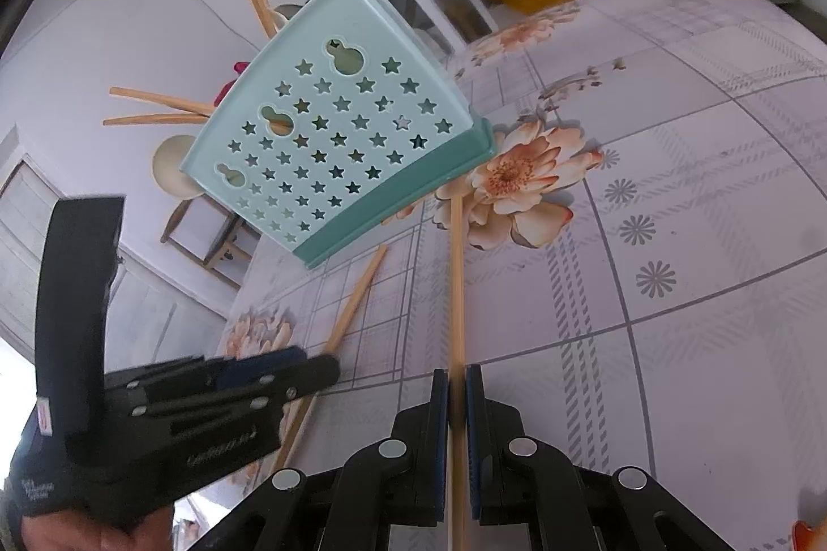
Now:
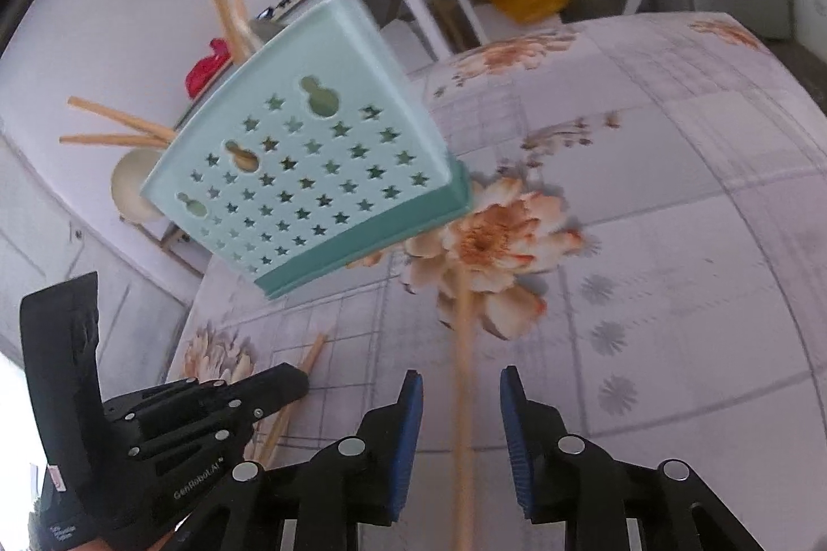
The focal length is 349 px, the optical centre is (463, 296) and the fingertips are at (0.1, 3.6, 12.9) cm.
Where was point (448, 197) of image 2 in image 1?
[472, 142]
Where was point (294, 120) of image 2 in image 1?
[322, 81]
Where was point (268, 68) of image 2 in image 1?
[296, 36]
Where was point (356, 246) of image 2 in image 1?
[389, 201]
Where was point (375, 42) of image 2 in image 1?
[389, 8]
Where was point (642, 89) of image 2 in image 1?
[645, 38]
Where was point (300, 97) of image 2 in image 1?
[327, 59]
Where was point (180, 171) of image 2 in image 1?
[219, 142]
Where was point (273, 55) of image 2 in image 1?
[300, 24]
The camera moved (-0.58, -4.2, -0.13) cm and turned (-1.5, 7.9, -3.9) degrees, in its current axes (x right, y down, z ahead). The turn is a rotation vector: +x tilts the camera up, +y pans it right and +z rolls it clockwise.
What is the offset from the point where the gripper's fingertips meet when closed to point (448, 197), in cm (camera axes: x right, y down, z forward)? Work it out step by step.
Same point in image 1: (472, 142)
Lens distortion: too large to triangulate
Estimated depth ≈ 19.4 cm
Right of the camera ≈ -0.9 cm
Down from the camera ≈ -5.7 cm
Offset = (right, down, depth) - fingertips = (-0.9, -5.7, 19.4) - (0.1, 3.6, 12.9) = (-1.0, -9.3, 6.5) cm
Between the fingers? no
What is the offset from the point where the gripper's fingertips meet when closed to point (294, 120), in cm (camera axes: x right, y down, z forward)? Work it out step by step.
Same point in image 1: (322, 81)
Lens distortion: too large to triangulate
Estimated depth ≈ 14.1 cm
Right of the camera ≈ -8.3 cm
Down from the camera ≈ -8.7 cm
Offset = (right, down, depth) - fingertips = (-8.3, -8.7, 14.1) - (0.1, 3.6, 12.9) = (-8.4, -12.3, 1.2) cm
Between the fingers? no
